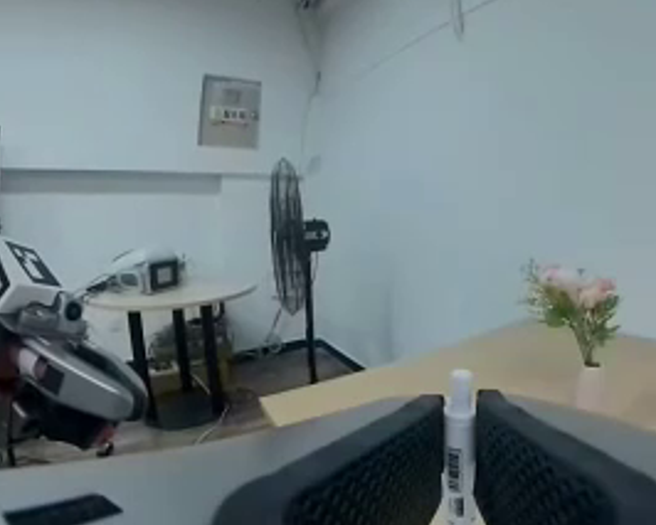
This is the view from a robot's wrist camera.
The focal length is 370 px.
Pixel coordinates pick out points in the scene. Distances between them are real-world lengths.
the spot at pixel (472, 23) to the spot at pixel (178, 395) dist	2.59 m
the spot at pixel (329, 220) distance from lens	2.76 m
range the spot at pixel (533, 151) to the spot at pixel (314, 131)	2.01 m
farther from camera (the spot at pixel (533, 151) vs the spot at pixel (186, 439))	the spot at pixel (186, 439)
